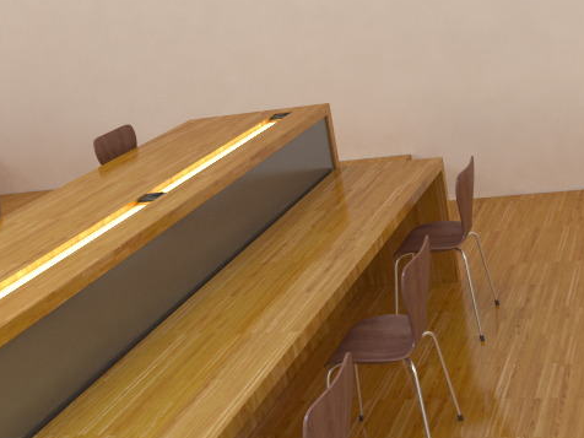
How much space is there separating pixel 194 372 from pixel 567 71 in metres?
3.94

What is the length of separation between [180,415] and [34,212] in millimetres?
1465

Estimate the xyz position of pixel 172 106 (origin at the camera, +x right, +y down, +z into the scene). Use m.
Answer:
(-0.79, -0.75, 7.16)

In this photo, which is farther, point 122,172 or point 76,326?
point 122,172

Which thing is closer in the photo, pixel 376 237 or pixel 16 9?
pixel 376 237

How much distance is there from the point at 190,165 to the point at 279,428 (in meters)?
1.10

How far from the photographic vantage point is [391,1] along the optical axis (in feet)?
21.3

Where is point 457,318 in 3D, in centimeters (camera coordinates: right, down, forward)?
(72, 43, 480)

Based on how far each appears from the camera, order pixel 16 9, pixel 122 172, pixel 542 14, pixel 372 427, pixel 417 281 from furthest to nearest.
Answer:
pixel 16 9, pixel 542 14, pixel 122 172, pixel 372 427, pixel 417 281

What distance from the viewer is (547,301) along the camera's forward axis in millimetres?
4814

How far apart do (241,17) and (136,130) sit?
3.61ft

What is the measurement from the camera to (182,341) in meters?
3.31

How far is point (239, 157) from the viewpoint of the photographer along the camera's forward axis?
4332 mm

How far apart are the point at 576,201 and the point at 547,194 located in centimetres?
27

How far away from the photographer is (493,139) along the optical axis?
6.54 metres

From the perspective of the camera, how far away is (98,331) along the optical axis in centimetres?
317

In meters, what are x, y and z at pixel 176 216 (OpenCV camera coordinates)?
(-0.39, -0.01, 3.67)

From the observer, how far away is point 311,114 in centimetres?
505

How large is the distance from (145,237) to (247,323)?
1.40ft

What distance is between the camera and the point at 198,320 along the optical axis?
11.4ft

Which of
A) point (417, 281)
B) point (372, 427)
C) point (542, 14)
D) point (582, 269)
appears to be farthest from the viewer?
point (542, 14)

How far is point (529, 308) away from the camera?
4.77 metres

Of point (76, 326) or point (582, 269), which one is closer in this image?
point (76, 326)
